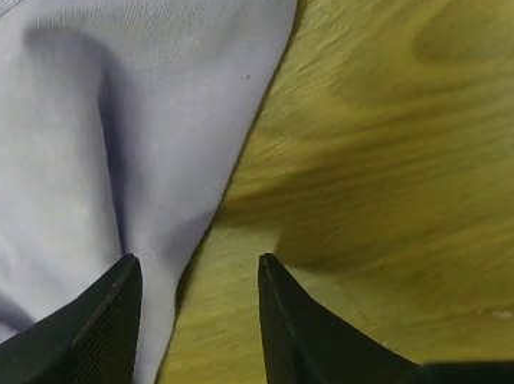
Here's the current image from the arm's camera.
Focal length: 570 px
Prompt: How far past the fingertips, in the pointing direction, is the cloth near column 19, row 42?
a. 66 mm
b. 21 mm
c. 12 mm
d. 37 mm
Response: d.

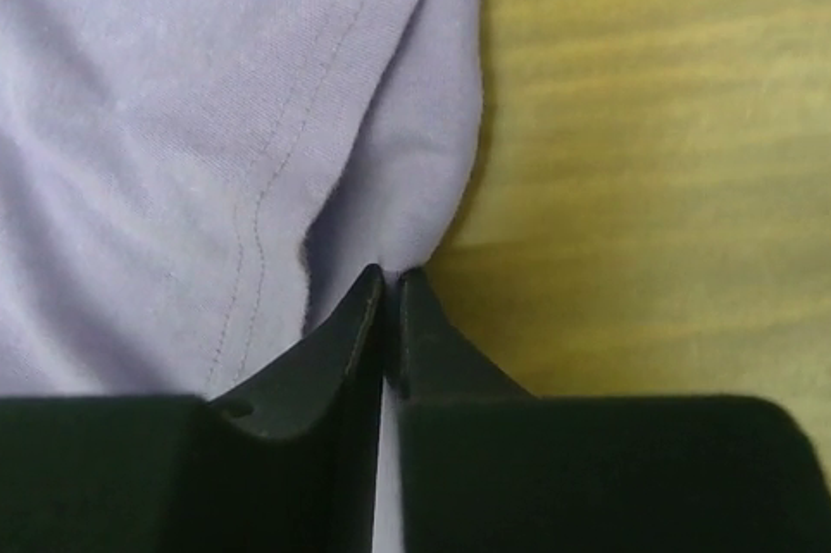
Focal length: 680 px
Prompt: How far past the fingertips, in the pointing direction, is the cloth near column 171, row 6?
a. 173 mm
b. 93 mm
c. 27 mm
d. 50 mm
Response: d.

